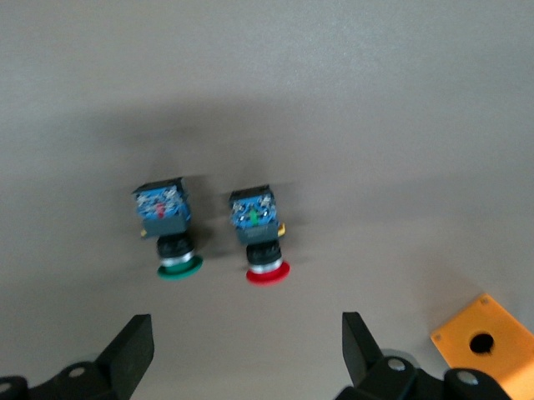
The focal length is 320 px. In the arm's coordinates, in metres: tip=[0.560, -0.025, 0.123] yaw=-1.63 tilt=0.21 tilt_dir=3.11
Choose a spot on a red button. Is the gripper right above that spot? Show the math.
Red button: at (265, 240)
Going straight down, the gripper lands at: (253, 235)
Offset right in the image ≈ 0.010 m
Offset up in the image ≈ -0.004 m
Image right, in the arm's axes = (cos(yaw), sin(yaw)) = (cos(-1.63), sin(-1.63)) = (-0.059, -0.998)
Image up, in the arm's axes = (-sin(yaw), cos(yaw)) = (0.998, -0.059)
Move = offset right × image right + offset up × image up = 0.010 × (-0.059, -0.998) + (-0.004) × (0.998, -0.059) = (-0.005, -0.010) m
Goal = tip + move = (0.560, -0.025) + (-0.005, -0.010) = (0.555, -0.035) m
Length of the move = √((-0.005)² + (-0.010)²) = 0.011 m
Lined up (within 0.02 m)? 0.011 < 0.02, so yes
